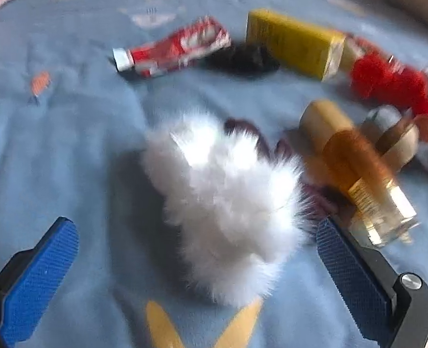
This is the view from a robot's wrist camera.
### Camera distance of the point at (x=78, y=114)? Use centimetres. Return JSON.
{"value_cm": 23.8}

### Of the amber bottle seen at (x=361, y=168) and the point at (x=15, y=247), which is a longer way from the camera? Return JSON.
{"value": "amber bottle seen at (x=361, y=168)"}

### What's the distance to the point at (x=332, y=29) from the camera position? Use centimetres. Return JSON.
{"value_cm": 45.2}

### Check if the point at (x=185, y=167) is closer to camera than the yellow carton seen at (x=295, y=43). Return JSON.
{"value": true}

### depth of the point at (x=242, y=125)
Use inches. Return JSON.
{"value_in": 9.3}

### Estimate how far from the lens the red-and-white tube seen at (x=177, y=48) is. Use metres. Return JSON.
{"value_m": 0.303}

